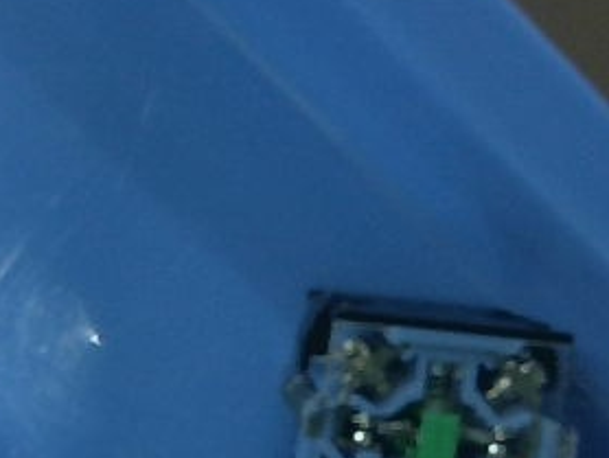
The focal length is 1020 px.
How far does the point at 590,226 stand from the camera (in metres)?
0.14

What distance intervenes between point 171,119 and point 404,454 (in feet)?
0.19

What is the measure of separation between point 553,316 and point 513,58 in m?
0.04

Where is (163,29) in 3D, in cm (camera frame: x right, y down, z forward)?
(-2.0, -2.8, 14.9)

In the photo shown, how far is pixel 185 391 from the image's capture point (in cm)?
15.4

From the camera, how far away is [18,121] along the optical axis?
0.15 metres

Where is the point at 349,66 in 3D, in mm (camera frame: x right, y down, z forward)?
(6, -22, 140)

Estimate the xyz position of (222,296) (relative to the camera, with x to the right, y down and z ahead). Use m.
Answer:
(-0.012, 0.010, 0.153)

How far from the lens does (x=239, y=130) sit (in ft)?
0.50

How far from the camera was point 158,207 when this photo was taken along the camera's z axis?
0.15m

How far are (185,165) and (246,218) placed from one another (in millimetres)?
12

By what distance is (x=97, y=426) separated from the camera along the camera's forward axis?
0.500 feet

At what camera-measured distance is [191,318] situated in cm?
15.3

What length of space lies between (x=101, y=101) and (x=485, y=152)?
5.5 centimetres

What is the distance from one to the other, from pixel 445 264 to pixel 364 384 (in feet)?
0.10

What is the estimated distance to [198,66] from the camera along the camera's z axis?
0.15 metres

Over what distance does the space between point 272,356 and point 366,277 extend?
0.062ft

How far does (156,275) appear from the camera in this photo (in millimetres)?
152
